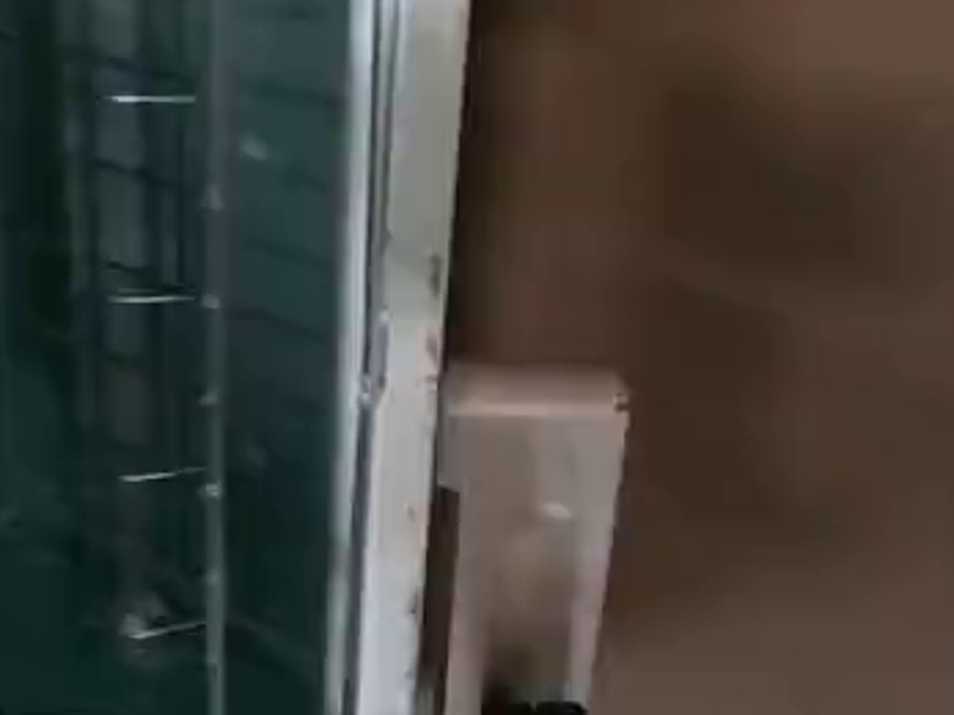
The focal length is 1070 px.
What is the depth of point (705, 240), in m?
0.252
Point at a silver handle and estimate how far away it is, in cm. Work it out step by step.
Position in the image: (534, 512)
Edge pixels: (453, 585), (602, 586)
Span in the image = √((602 - 453)² + (586 - 585)²) = 149 px
Actual span ≈ 2.2 cm
Depth = focal length · actual span / span in the image = 1070 · 2.2 / 149 = 15.8 cm
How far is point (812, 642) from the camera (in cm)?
26.4
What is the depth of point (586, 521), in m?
0.153
